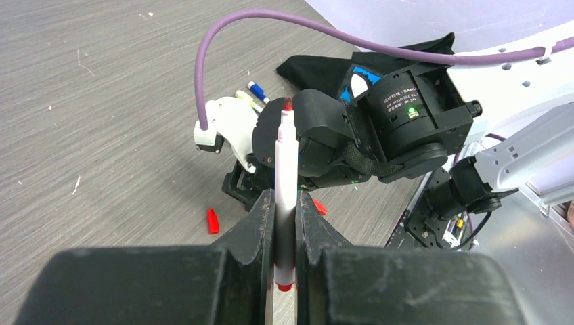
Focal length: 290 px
**What's the camera's distance to pixel x=334, y=89?
(A) 331 mm (B) 208 mm (C) 526 mm**
C

**From where this photo was taken, how far away is pixel x=114, y=121?
(A) 275 mm (B) 418 mm (C) 119 mm (D) 181 mm**
B

**Along the viewing direction, how far away is pixel x=434, y=149?
(A) 221 mm (B) 149 mm**
A

